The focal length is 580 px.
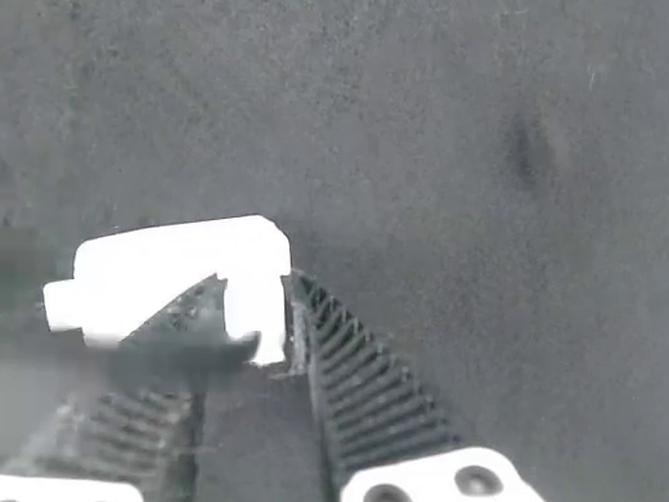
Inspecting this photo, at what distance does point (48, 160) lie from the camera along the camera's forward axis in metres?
0.128

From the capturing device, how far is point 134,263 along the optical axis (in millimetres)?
132

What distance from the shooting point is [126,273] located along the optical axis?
0.431 feet

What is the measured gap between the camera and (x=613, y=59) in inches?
6.17

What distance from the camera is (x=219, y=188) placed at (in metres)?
0.138

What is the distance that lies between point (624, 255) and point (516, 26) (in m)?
0.070

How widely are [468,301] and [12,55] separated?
125 millimetres

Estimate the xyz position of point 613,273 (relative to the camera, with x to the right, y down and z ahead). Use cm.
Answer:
(7.7, 0.6, 16.8)

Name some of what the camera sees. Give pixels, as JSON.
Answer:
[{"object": "white plug", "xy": [169, 268]}]

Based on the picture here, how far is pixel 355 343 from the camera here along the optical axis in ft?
0.351

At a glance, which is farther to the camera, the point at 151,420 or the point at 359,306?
the point at 359,306

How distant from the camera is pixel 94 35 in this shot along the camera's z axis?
0.412 feet

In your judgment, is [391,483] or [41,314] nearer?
[391,483]

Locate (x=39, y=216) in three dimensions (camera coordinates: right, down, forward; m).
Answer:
(-0.067, -0.008, 0.129)

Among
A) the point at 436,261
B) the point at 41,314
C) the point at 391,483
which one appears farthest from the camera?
the point at 436,261

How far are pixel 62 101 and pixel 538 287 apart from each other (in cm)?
12.9

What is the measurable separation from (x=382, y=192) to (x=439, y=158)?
1.7cm

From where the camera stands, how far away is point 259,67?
0.445 ft
